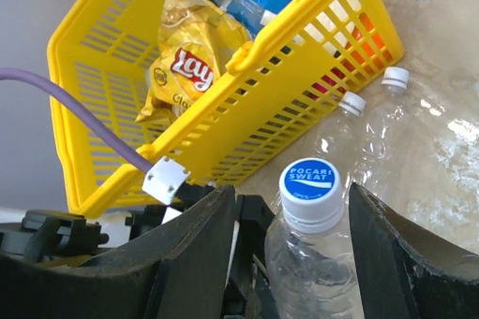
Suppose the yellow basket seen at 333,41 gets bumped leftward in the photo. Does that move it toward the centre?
yes

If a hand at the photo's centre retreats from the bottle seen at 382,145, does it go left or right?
left

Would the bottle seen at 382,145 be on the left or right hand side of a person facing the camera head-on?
left

